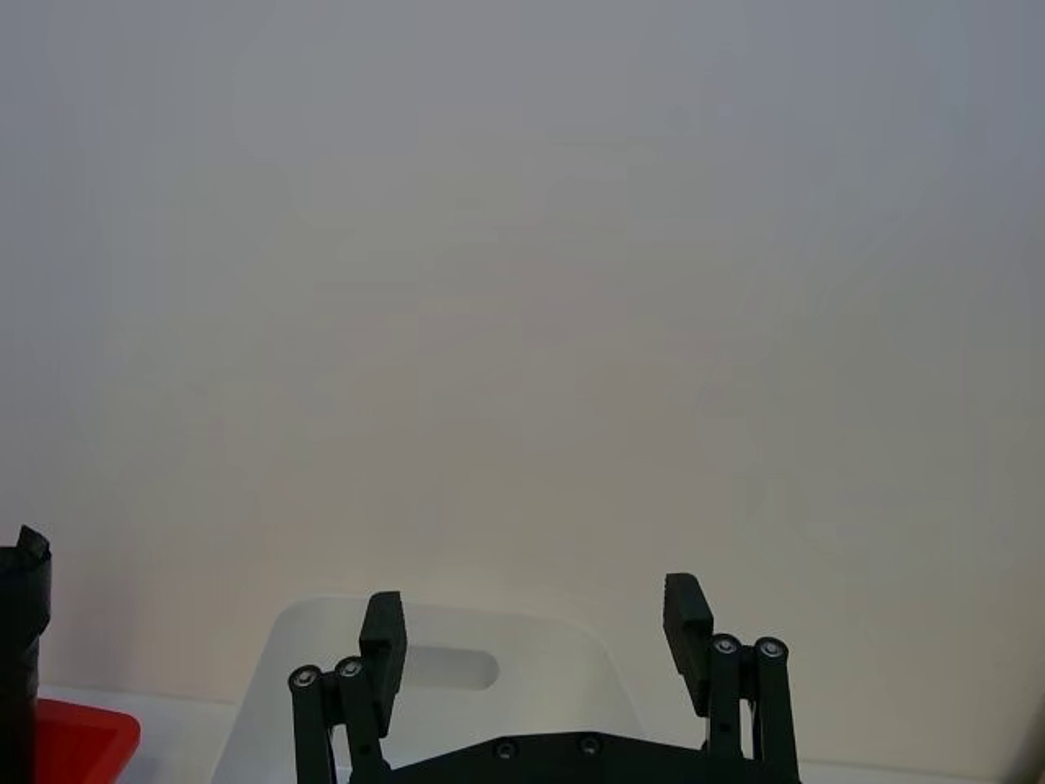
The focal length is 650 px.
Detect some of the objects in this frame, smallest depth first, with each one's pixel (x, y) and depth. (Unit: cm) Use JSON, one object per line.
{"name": "red plastic tray", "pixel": [74, 743], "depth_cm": 30.7}
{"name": "white plastic cutting board", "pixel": [471, 677], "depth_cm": 40.2}

